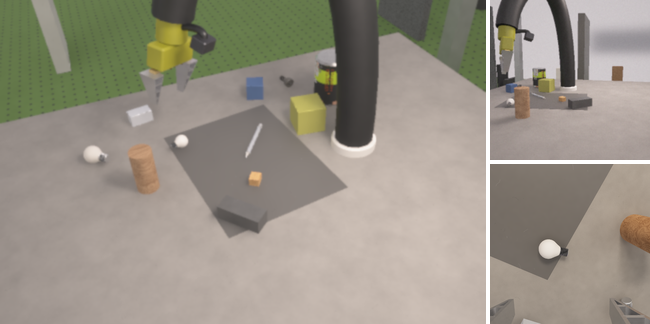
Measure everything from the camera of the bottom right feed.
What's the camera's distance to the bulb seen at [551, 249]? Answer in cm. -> 22.2
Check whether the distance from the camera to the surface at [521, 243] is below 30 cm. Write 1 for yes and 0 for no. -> 1
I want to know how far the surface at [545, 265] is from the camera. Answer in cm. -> 25.4
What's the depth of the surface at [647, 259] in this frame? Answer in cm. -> 28.6
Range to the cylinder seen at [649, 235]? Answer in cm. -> 19.5
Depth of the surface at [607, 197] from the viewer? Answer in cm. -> 24.3
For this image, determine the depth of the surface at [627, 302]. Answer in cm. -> 27.3
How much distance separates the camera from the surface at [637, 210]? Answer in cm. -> 25.8
